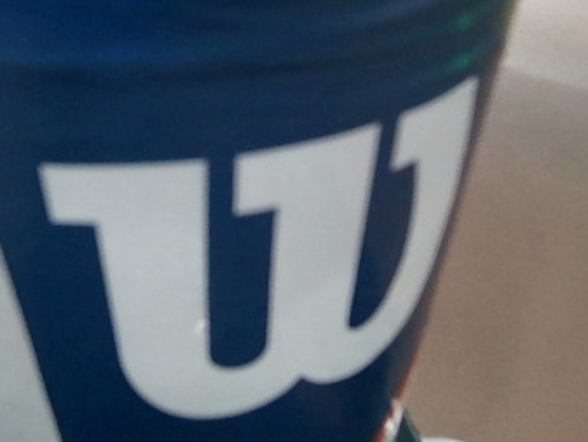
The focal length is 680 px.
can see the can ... YES
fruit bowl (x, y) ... not found
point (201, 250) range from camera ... 0.066 m
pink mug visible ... NO
